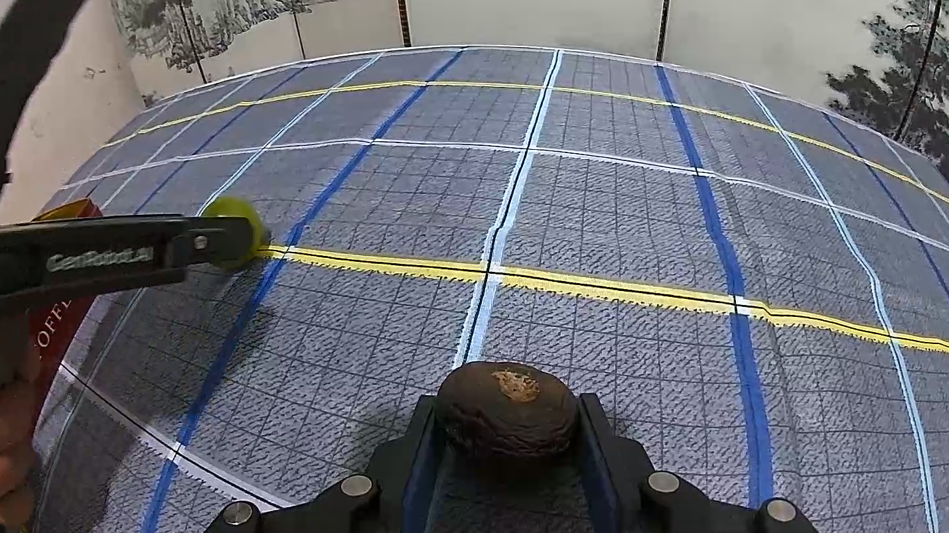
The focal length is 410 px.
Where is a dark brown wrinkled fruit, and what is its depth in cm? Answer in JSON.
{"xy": [508, 415], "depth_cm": 10.1}
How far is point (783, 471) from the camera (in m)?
0.11
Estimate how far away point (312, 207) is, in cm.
20.5
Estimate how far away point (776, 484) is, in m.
0.10
